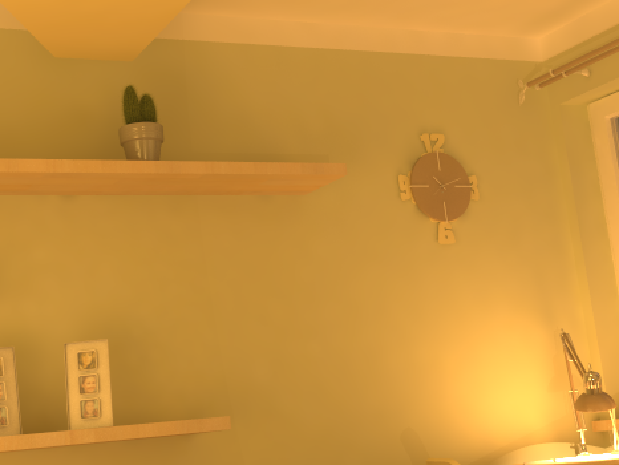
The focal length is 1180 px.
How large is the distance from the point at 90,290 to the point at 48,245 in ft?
0.66

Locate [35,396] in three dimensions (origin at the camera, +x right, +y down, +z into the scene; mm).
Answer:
(-849, 508, 3617)

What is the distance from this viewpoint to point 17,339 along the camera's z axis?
3627mm

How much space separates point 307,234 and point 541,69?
4.48ft

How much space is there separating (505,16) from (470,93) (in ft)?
1.07

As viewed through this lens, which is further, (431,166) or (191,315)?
(431,166)

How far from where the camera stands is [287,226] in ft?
13.7

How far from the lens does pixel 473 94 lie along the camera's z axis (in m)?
4.70

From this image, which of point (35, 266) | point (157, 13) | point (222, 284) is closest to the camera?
point (157, 13)

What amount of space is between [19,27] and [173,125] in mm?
616

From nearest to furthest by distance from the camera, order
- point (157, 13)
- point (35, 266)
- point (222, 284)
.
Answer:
point (157, 13) < point (35, 266) < point (222, 284)

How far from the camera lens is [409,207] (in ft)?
14.6

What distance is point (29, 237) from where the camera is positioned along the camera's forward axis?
12.2 ft

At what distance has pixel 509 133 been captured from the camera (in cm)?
475

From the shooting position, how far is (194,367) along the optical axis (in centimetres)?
389

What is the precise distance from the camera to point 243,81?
13.8ft

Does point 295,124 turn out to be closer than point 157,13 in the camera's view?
No

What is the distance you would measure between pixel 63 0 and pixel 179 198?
94cm

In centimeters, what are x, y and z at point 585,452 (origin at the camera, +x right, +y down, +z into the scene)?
(101, 81, 444)

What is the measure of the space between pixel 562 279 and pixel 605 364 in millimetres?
363

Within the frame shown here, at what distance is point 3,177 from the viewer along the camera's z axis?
136 inches

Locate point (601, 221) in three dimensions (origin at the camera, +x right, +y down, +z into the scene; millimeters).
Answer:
(1166, -47, 4814)

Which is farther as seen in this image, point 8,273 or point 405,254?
point 405,254
